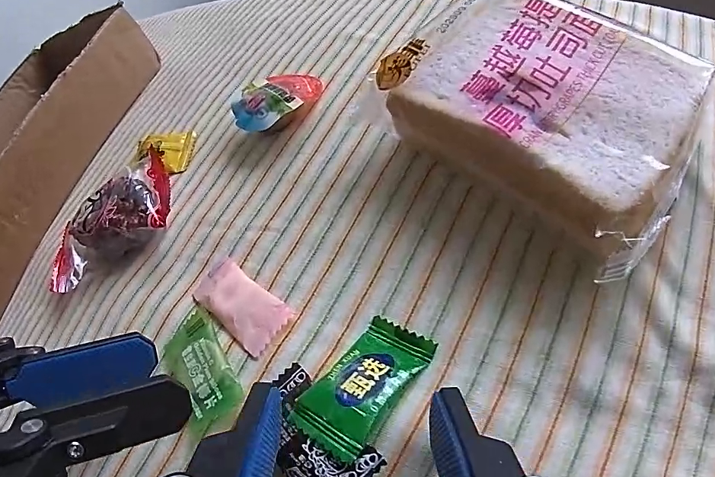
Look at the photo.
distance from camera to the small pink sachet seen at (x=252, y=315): 0.169 metres
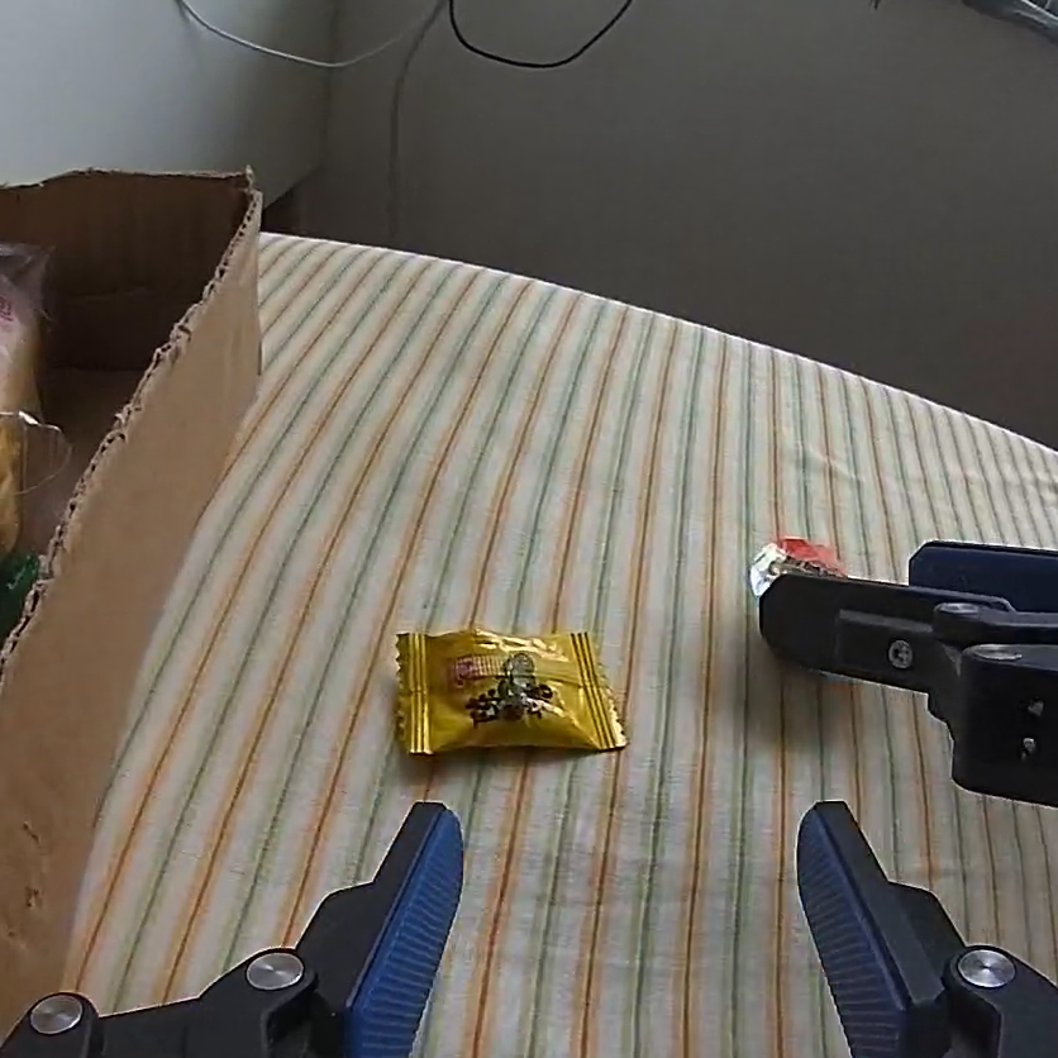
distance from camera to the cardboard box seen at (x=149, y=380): 0.108 metres
